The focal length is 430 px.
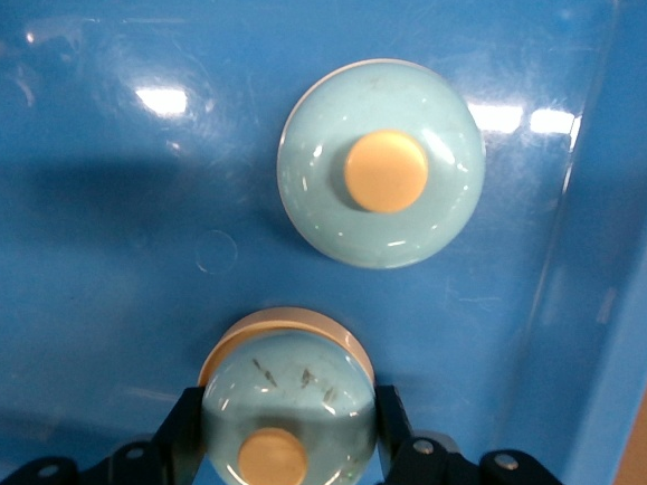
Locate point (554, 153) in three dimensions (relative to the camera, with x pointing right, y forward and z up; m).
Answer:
(0.075, 0.140, 0.029)

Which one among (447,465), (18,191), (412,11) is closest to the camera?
(447,465)

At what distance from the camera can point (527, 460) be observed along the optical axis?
0.103 m

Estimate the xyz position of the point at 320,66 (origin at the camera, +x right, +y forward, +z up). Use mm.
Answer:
(-1, 140, 57)

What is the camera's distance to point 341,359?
131mm

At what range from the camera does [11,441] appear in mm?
177

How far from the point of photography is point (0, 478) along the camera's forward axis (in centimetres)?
17.8

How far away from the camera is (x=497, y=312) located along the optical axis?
0.151 metres

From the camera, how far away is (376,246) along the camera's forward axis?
0.378ft

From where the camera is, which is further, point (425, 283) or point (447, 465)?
point (425, 283)

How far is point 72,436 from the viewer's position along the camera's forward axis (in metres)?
0.175

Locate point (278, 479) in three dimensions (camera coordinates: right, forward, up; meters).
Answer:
(-0.012, 0.118, -0.066)

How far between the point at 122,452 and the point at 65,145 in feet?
0.343

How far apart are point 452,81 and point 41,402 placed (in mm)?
197

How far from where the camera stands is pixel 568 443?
0.426ft

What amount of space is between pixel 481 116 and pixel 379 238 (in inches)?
2.33

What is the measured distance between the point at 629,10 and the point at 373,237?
0.103 metres

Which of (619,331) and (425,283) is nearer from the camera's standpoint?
(619,331)

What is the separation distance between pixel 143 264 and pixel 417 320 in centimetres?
10.1

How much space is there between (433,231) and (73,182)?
126 mm

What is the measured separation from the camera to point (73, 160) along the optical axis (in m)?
0.152

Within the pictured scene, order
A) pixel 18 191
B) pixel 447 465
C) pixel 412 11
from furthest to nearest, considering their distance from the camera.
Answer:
1. pixel 18 191
2. pixel 412 11
3. pixel 447 465

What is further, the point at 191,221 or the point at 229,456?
the point at 191,221
